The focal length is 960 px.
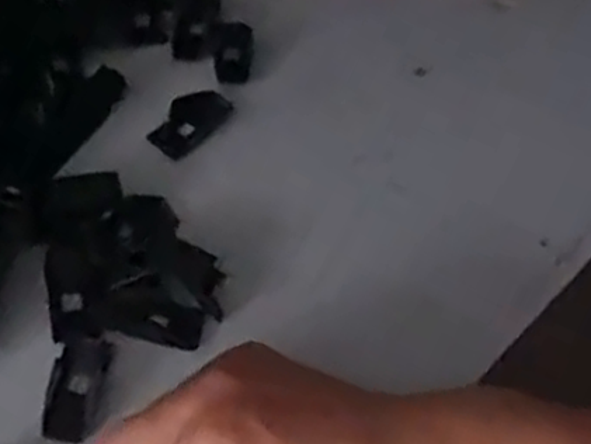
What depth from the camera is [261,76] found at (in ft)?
1.48

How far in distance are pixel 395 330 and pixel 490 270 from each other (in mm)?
55

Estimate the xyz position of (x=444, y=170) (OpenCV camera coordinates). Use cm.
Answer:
(6.6, -2.3, 44.0)

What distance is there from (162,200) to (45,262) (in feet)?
0.18

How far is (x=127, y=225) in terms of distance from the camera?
38.4 centimetres

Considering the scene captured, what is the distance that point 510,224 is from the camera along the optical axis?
43.2cm

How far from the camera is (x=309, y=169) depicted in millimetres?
427

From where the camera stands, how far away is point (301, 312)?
38.7 centimetres

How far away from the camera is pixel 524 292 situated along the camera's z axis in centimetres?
41.3

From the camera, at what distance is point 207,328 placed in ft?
1.23

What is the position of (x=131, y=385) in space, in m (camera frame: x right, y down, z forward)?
(-0.062, 0.062, 0.360)

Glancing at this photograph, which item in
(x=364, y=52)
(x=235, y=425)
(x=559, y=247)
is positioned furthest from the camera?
(x=364, y=52)

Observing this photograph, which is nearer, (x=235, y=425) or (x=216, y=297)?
(x=235, y=425)

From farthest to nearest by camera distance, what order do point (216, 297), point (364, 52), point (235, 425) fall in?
point (364, 52), point (216, 297), point (235, 425)

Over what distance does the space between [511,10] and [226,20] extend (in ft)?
0.48

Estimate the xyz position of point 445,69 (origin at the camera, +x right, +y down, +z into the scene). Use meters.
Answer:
(0.072, -0.074, 0.474)

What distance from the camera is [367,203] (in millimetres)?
423

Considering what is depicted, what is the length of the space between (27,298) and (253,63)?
161 millimetres

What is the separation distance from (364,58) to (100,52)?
0.419 ft

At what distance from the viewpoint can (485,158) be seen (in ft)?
1.47

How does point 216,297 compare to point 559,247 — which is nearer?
point 216,297

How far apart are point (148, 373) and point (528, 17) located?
0.27 metres
